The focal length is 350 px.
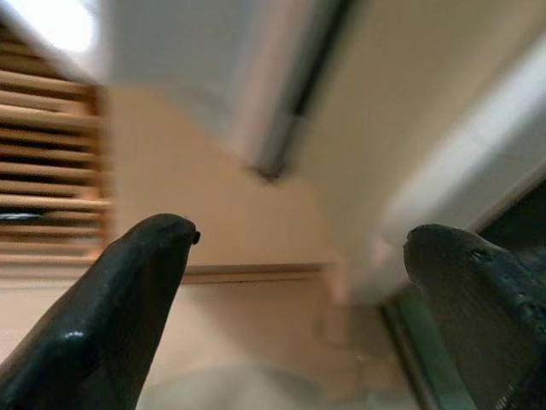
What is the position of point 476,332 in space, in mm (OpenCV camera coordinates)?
(42, 27, 71)

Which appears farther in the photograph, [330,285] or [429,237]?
[330,285]

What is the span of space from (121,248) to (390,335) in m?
0.917

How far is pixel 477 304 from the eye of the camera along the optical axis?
7.1cm

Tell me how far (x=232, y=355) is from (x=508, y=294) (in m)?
0.808

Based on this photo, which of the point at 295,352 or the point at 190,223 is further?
the point at 295,352

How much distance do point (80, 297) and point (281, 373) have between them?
2.686 feet

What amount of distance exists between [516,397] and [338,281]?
0.668 meters

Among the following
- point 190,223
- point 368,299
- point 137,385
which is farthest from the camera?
point 368,299

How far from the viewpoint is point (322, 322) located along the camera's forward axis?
84.5cm

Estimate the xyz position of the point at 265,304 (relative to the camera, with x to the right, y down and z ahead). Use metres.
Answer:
(-0.016, 0.248, 0.835)

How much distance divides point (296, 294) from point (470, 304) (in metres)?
0.822

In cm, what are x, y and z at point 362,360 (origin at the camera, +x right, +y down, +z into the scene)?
(21.3, 37.6, 81.8)

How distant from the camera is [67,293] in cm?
6.2

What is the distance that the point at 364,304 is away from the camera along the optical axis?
897 mm

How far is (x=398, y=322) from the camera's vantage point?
0.889 m

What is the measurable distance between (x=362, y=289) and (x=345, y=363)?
0.655ft

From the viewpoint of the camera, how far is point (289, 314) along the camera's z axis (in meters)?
0.837

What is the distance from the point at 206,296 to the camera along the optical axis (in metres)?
0.818

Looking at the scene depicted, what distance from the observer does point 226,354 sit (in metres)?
0.786

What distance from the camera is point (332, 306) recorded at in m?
0.874

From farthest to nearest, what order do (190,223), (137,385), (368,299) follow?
(368,299) > (190,223) > (137,385)

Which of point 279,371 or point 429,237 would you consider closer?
point 429,237
